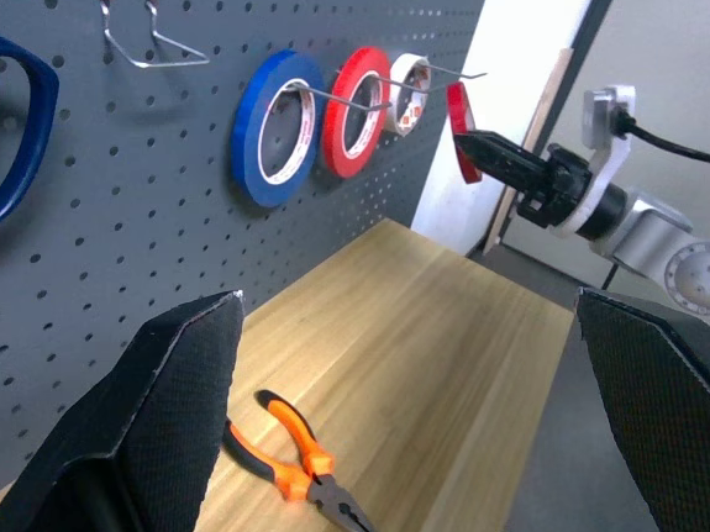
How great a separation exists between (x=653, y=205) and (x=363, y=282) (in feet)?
1.00

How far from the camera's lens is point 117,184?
10.54 inches

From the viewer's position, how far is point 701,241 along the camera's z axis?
15.12 inches

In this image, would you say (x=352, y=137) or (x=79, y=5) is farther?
(x=352, y=137)

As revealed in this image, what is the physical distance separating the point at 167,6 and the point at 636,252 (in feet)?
1.28

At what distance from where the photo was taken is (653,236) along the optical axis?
396mm

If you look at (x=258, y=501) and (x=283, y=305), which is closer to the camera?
(x=258, y=501)

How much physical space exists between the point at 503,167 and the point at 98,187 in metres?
0.31

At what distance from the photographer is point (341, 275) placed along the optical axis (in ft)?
1.88

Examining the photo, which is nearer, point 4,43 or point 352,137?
point 4,43

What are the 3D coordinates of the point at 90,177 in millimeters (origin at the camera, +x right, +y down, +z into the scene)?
(-136, -46, 251)

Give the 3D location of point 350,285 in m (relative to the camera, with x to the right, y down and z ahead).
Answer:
(-0.006, 0.023, 0.562)

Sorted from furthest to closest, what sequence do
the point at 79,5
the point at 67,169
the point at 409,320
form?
the point at 409,320 → the point at 67,169 → the point at 79,5

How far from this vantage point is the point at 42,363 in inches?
11.22

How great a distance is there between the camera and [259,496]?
1.135ft

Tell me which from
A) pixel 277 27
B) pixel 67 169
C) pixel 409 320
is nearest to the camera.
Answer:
pixel 67 169

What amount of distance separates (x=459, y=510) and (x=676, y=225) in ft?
0.95

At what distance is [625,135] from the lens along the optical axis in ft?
1.22

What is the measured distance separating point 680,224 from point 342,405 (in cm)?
32.3

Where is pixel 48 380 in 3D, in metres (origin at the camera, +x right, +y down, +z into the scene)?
(-0.186, 0.070, 0.297)

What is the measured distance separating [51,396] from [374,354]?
0.27 meters

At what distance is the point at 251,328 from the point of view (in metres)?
0.47

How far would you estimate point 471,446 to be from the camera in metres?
0.42
